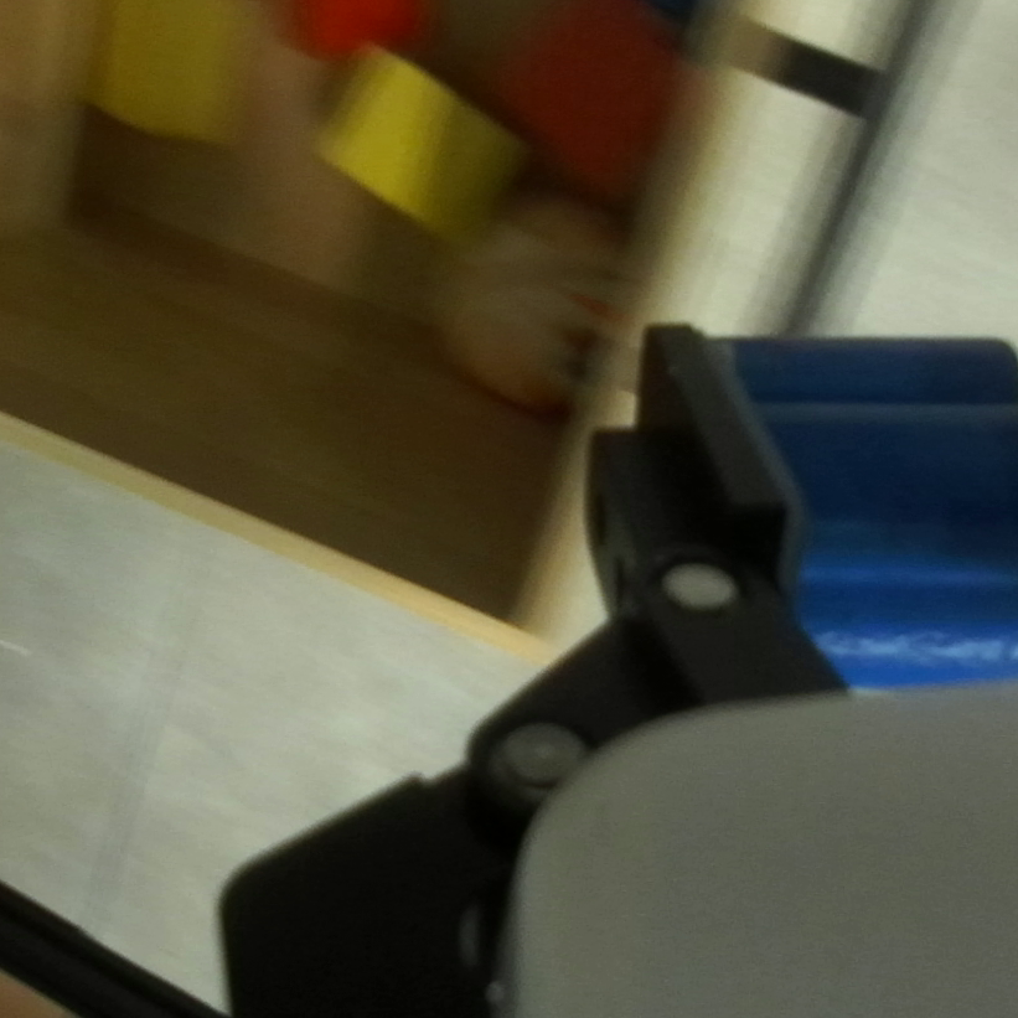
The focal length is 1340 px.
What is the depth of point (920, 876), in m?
0.071
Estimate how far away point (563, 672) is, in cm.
11.4
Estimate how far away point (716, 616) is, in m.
0.111
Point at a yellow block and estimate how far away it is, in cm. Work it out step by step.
Pixel: (419, 145)
Edges: (345, 98), (500, 197)
Span in pixels = √((500 - 345)² + (197 - 98)²) = 184 px
Real span ≈ 5.1 cm
Distance = focal length · real span / span in pixels = 1340 · 5.1 / 184 = 37.1 cm
